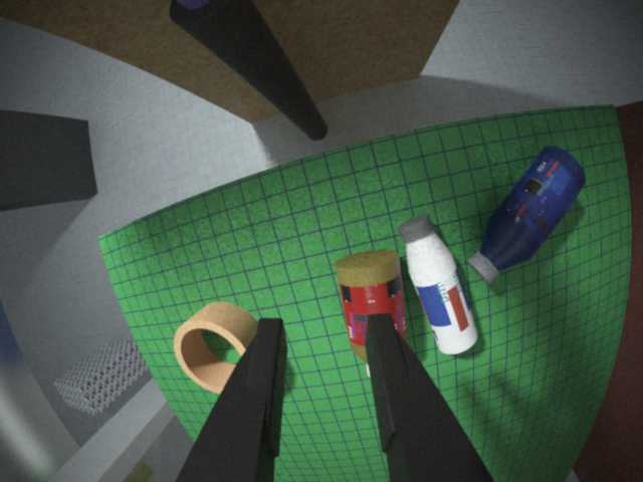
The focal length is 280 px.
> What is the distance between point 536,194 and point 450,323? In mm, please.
135mm
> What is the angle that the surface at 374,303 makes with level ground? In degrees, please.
2 deg
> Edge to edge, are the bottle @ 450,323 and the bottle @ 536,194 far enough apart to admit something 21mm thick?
no
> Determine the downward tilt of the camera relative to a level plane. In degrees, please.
77 deg
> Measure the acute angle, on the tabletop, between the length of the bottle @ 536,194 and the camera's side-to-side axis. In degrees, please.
49 deg
